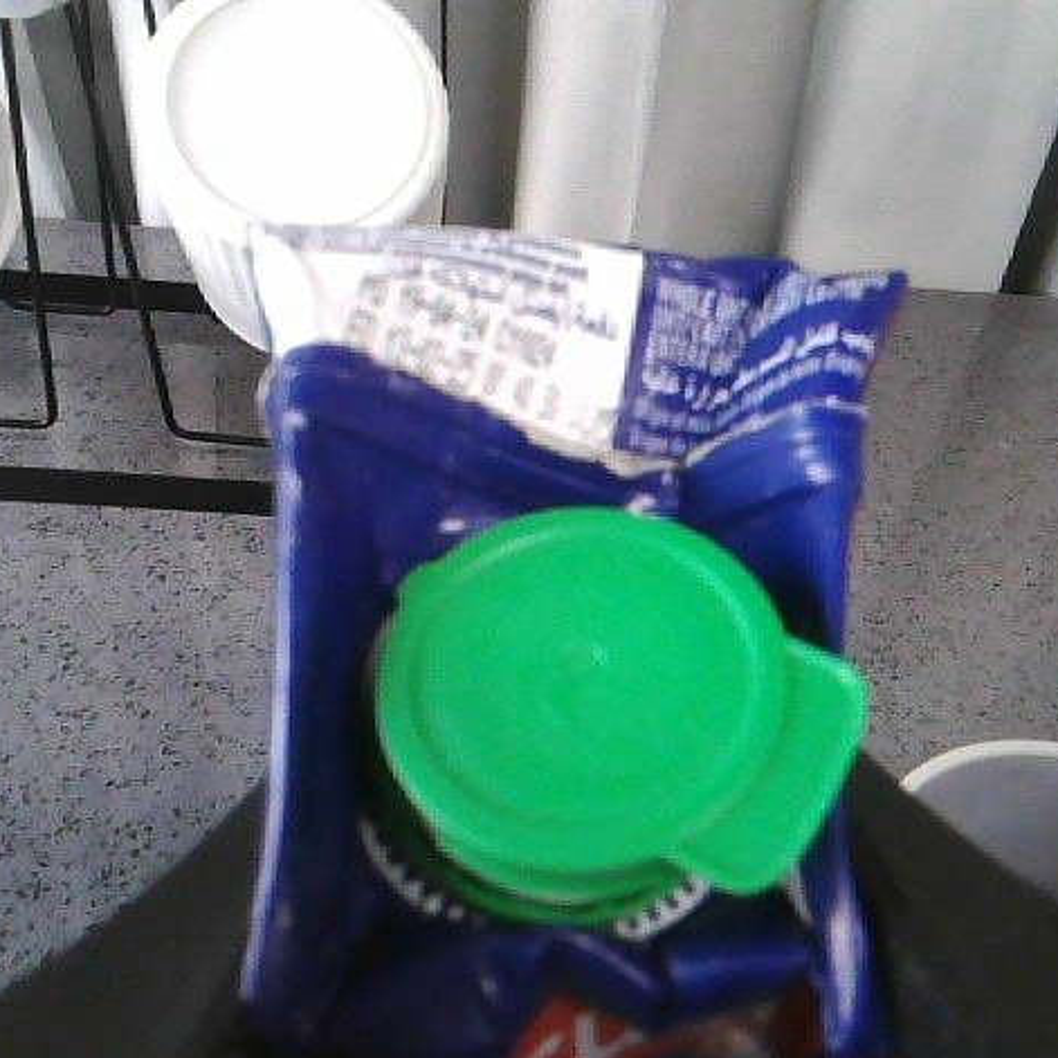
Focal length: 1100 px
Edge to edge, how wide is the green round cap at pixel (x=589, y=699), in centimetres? 3.4 centimetres
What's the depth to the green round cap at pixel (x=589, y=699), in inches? 3.0 inches
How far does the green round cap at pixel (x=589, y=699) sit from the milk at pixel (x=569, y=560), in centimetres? 1.0 centimetres
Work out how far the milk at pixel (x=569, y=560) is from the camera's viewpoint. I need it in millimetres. 81 millimetres
